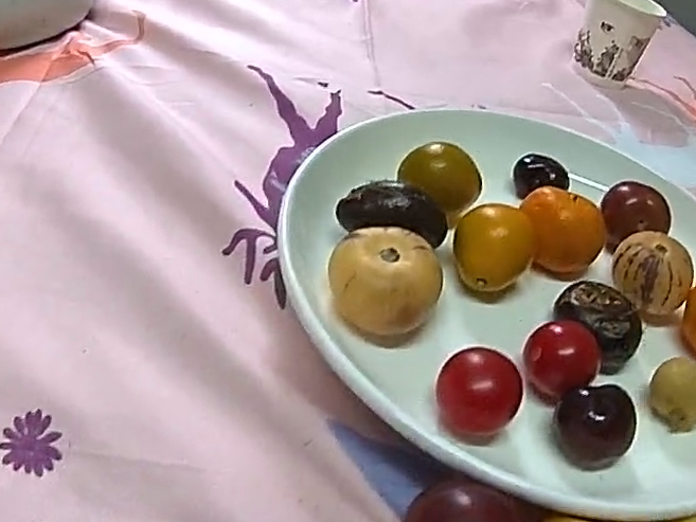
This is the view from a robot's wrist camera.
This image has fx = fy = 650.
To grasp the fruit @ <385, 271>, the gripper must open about 4.5 cm.
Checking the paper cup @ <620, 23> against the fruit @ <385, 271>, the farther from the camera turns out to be the paper cup.
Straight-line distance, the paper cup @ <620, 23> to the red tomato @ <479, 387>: 40.4 cm.
